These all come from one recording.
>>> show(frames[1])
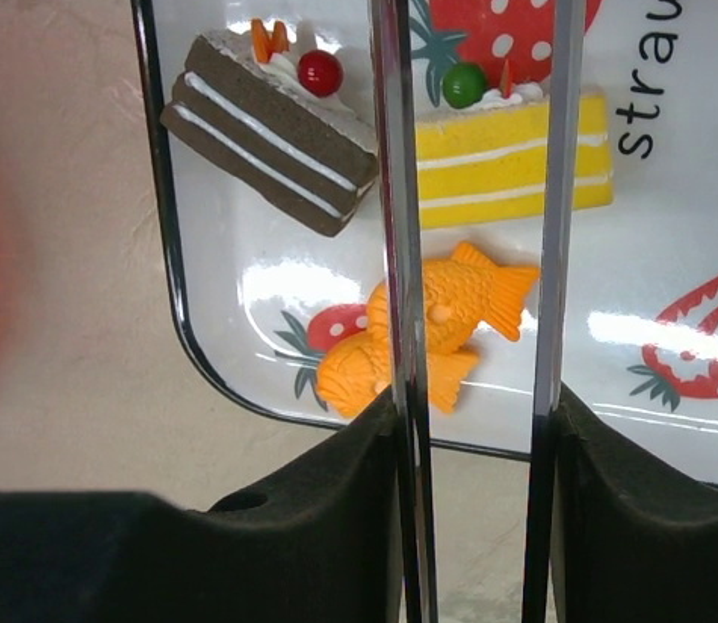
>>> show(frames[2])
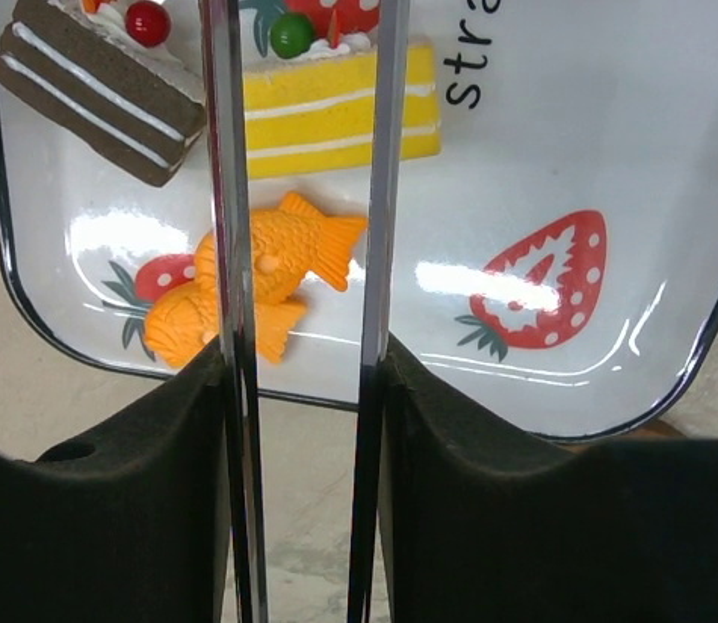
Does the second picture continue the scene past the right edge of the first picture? Yes.
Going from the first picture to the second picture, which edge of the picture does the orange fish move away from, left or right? Right.
